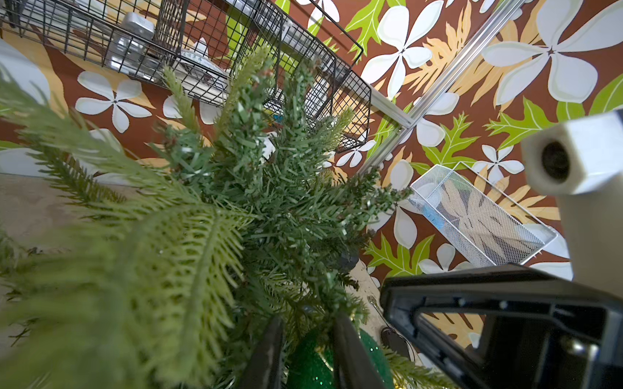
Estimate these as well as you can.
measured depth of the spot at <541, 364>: 101 mm
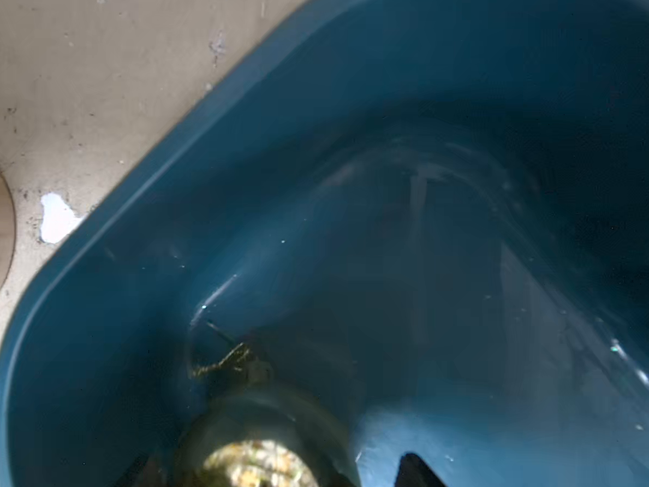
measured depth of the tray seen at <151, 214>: 81 mm
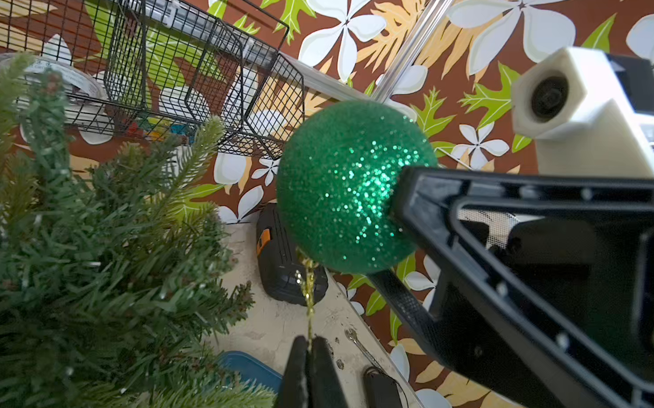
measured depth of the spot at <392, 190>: 85 mm
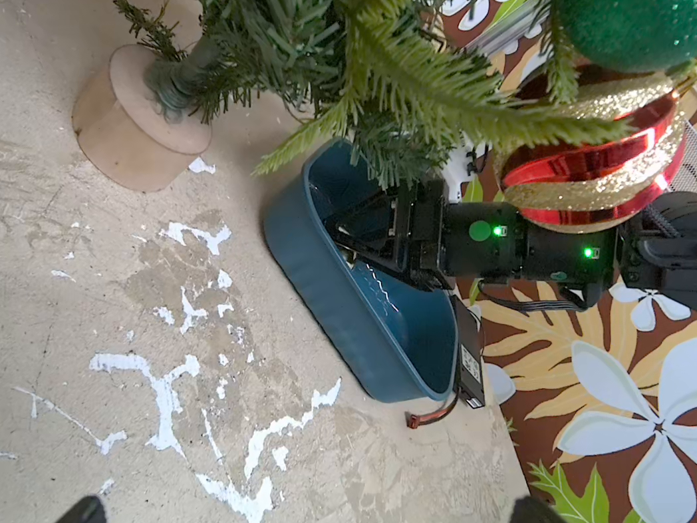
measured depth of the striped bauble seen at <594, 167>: 194 mm
